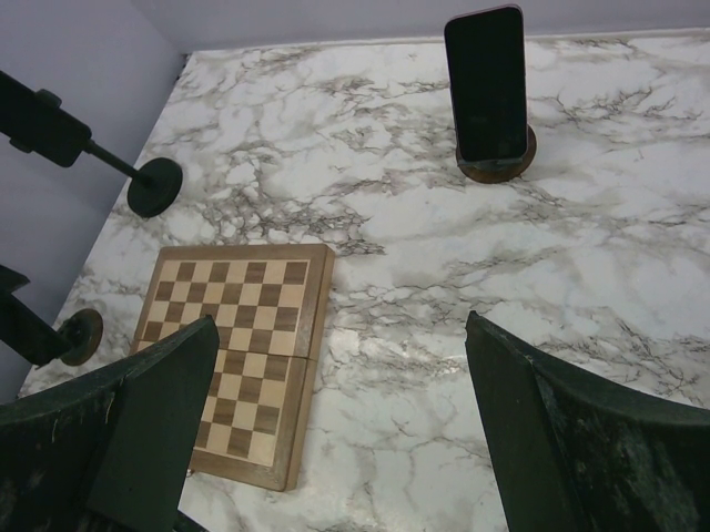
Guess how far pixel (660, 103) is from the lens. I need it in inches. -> It's about 18.6 inches away.
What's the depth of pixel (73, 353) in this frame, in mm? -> Depth: 684 millimeters.
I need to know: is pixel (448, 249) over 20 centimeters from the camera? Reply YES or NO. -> YES
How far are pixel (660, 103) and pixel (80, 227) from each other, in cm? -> About 90.3 centimeters.
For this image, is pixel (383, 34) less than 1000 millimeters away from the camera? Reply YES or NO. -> YES
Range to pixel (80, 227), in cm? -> Maybe 78.8 centimeters.
